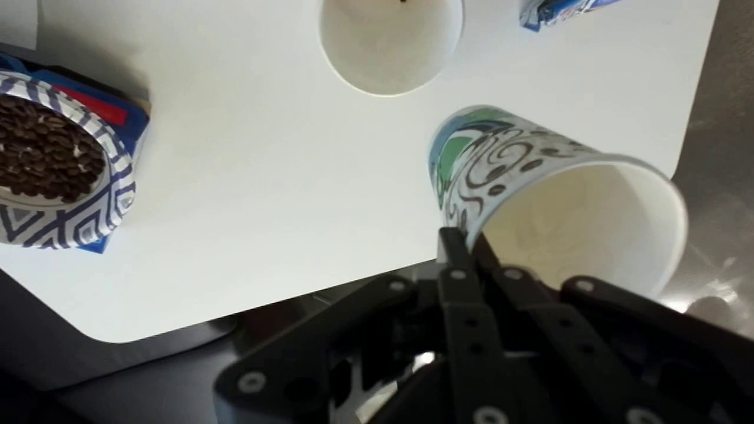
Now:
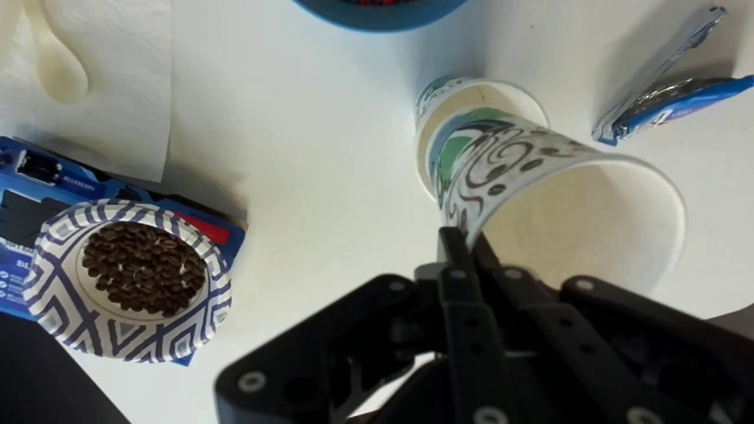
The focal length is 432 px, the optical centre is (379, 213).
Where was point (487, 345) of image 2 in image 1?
on the gripper
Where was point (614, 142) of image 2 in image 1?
[537, 28]
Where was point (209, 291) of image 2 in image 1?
[110, 176]
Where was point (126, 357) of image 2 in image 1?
[24, 243]
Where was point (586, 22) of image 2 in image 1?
out of view
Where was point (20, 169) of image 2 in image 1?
out of view
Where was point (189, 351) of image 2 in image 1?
[96, 237]
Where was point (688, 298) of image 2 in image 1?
hidden
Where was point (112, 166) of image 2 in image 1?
out of view
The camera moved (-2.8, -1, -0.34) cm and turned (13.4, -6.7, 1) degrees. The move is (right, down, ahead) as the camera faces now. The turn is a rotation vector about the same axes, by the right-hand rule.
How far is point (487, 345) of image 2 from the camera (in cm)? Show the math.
In image 1: it moves with the camera, so can't triangulate
Estimated depth ≈ 9.0 cm
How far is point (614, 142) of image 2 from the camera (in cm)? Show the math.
In image 1: (537, 28)
Lens distortion: small
With the camera's turn undone = (537, 28) rotated by (-13.4, 6.7, -1) degrees = (581, 130)
Shift in x = 581 − 614 = -33 px
Pixels from centre = 581 − 379 = 202 px
Depth = (focal length × move right − pixels from centre × move ahead) / shift = (432 × (-2.8) − 202 × (-0.34)) / (-33) = (-1209.6 − (-68.68)) / (-33) = -1140.92 / (-33) = 34.6 cm
